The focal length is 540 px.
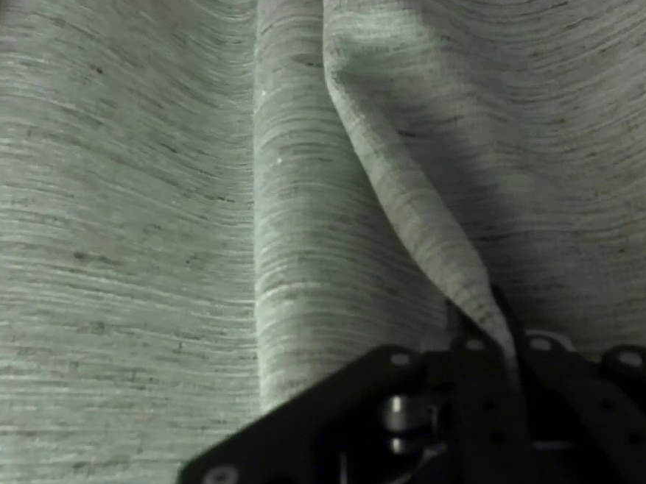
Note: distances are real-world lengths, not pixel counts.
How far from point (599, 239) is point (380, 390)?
10.4 cm

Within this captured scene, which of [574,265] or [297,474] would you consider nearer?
[297,474]

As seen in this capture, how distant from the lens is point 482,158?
0.18 meters

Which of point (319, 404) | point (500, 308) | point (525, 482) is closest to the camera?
point (525, 482)

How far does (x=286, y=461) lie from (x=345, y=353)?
68 mm

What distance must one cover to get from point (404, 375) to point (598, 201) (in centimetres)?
10.4

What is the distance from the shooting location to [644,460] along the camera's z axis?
0.255 ft

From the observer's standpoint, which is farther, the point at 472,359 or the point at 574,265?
the point at 574,265

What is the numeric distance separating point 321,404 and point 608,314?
104 mm

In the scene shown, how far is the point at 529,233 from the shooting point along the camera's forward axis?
0.566 feet

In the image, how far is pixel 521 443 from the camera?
0.08m

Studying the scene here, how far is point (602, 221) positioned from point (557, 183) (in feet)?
0.06

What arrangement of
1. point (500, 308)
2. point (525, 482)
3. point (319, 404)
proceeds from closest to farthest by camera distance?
point (525, 482)
point (319, 404)
point (500, 308)

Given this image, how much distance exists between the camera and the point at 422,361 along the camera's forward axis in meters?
0.12

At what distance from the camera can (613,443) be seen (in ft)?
0.27

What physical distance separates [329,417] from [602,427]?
0.156 ft

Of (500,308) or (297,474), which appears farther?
(500,308)

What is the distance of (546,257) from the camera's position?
0.17 meters

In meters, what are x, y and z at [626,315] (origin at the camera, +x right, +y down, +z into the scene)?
(0.092, 0.022, 0.157)

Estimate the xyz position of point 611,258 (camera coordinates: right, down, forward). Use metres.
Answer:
(0.092, 0.005, 0.165)

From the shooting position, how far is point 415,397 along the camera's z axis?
0.12m

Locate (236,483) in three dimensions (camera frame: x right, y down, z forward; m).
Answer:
(-0.013, 0.038, 0.086)

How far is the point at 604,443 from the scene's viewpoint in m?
0.08
